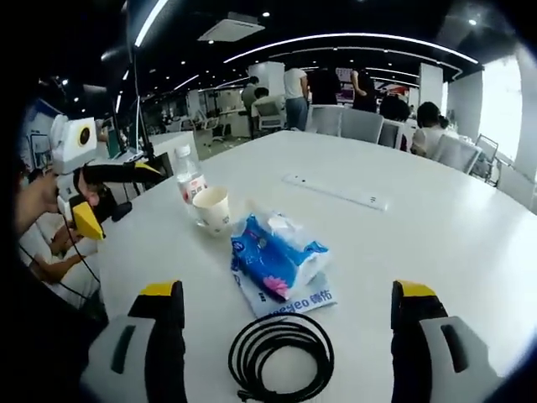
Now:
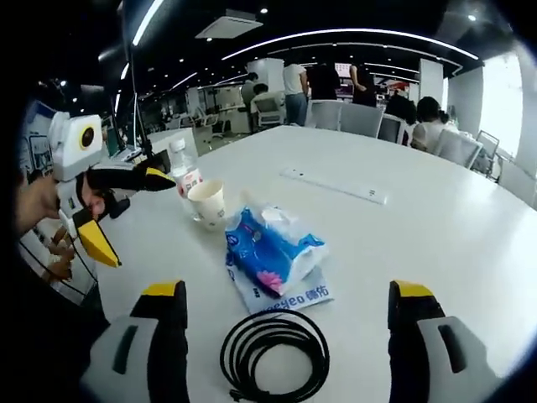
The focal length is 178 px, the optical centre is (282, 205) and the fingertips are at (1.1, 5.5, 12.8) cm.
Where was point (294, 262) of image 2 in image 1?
[300, 268]
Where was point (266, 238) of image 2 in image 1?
[272, 244]
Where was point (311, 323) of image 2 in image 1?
[317, 325]
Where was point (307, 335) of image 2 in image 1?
[313, 337]
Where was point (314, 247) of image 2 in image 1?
[318, 253]
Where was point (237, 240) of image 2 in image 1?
[243, 246]
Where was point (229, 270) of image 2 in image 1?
[235, 275]
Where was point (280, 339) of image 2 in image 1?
[286, 341]
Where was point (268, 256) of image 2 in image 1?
[274, 262]
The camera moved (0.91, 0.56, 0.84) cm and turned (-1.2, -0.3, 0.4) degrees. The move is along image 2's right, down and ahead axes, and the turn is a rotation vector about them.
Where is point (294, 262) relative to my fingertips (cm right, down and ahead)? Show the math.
Match in image 1: (300, 268)
Lens distortion: small
With the camera's turn undone = (300, 268) rotated by (1.2, 0.3, -0.4) degrees = (301, 264)
Disparity in x = 301 - 294 = 7 px, too small to triangulate
Depth ≈ 20.2 cm
Right of the camera ≈ 1.4 cm
Down from the camera ≈ 6.7 cm
Offset = (right, down, depth) - fingertips = (1.4, 6.7, 20.2) - (1.1, 5.5, 12.8) = (0.3, 1.2, 7.4) cm
Between the fingers? no
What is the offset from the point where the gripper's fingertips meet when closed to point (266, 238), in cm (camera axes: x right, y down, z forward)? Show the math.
Match in image 1: (272, 244)
Lens distortion: small
With the camera's turn undone = (272, 244) rotated by (1.2, 0.3, -0.4) degrees = (273, 240)
Disparity in x = 273 - 266 = 7 px, too small to triangulate
Depth ≈ 23.1 cm
Right of the camera = (x - centre x) · depth / focal length = (266 - 282) · 23.1 / 178 = -2.1 cm
Down from the camera = (y - centre y) · depth / focal length = (238 - 205) · 23.1 / 178 = 4.3 cm
Offset = (right, down, depth) - fingertips = (-2.1, 4.3, 23.1) - (1.1, 5.5, 12.8) = (-3.2, -1.2, 10.3) cm
Between the fingers? no
